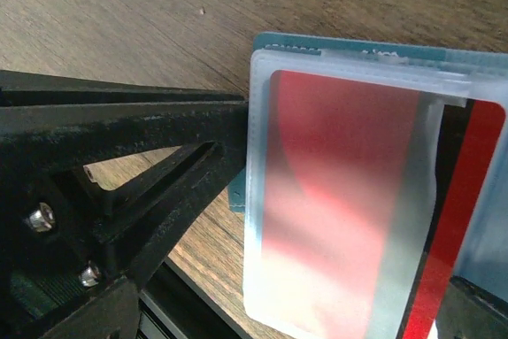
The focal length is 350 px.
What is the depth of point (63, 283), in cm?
8.4
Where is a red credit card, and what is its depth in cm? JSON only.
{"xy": [376, 167], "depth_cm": 8.6}
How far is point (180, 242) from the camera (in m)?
0.17
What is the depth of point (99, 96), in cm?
9.8
